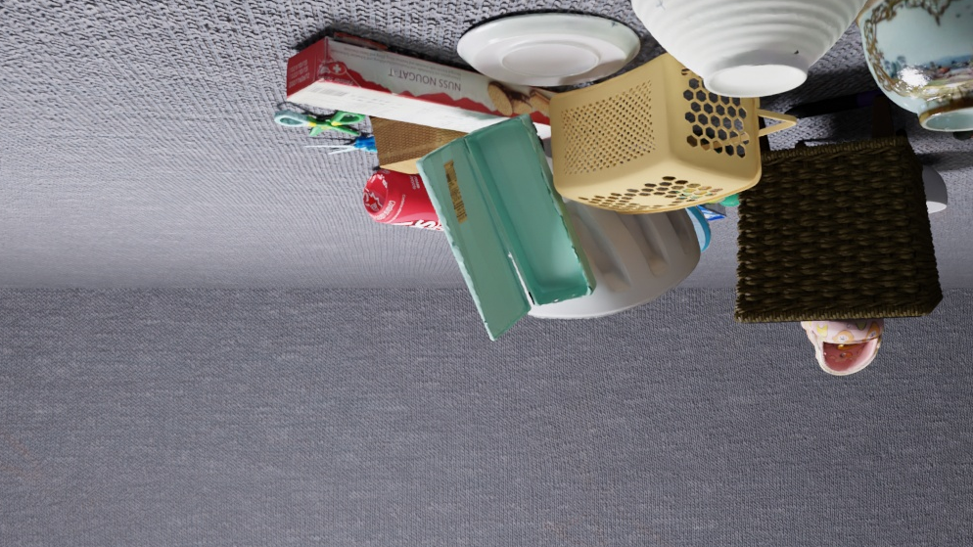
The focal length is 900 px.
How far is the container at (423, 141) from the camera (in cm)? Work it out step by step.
Opposite edges: (370, 118), (465, 134)
Real size ≈ 10.0 cm
Apparent size = sqrt((465 - 370)^2 + (134 - 118)^2) = 96 px
Depth = focal length * real size / apparent size = 900 * 10.0 / 96 = 93.8 cm
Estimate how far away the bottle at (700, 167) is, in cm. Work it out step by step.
Opposite edges: (657, 169), (748, 169)
Real size ≈ 11.6 cm
Apparent size = 748 - 657 = 91 px
Depth = focal length * real size / apparent size = 900 * 11.6 / 91 = 114.7 cm
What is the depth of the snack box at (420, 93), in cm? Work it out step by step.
Opposite edges: (287, 64), (549, 109)
Real size ≈ 24.7 cm
Apparent size = sqrt((549 - 287)^2 + (109 - 64)^2) = 266 px
Depth = focal length * real size / apparent size = 900 * 24.7 / 266 = 83.6 cm
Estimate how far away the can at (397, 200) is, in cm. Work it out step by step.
Opposite edges: (362, 199), (434, 209)
Real size ≈ 10.1 cm
Apparent size = sqrt((434 - 362)^2 + (209 - 199)^2) = 73 px
Depth = focal length * real size / apparent size = 900 * 10.1 / 73 = 124.5 cm
